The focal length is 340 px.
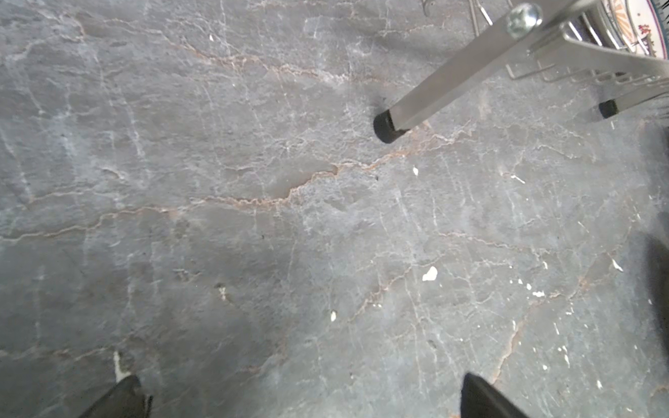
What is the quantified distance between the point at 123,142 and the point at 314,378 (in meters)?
0.11

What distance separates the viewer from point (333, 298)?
0.15 meters

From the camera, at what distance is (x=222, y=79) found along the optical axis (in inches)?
5.63

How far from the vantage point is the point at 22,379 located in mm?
91

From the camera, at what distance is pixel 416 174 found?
19.8cm

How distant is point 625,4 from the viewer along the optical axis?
46.6 cm

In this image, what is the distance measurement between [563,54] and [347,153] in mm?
93

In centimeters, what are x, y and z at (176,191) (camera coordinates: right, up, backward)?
(-6.0, 0.6, -12.3)

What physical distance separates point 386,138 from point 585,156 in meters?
0.24

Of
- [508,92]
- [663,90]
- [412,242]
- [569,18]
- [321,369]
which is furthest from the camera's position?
[663,90]

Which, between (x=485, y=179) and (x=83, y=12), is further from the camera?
(x=485, y=179)

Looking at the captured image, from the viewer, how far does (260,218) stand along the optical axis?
0.460ft

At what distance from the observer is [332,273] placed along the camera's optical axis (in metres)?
0.15

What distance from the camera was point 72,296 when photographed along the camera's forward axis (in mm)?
100

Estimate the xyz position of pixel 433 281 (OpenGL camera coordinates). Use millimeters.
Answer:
(51, -36, -187)

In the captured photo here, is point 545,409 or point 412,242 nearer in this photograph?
point 412,242

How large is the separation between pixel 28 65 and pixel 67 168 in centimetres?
3.6

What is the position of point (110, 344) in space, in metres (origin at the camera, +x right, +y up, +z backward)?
(-0.071, -0.040, -0.104)

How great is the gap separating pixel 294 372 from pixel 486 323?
12.2 centimetres

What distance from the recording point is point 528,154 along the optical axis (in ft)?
0.89

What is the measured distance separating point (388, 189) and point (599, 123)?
0.983ft

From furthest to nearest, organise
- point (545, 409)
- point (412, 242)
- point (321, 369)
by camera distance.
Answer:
point (545, 409) > point (412, 242) > point (321, 369)

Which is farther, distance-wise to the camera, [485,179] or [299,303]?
[485,179]
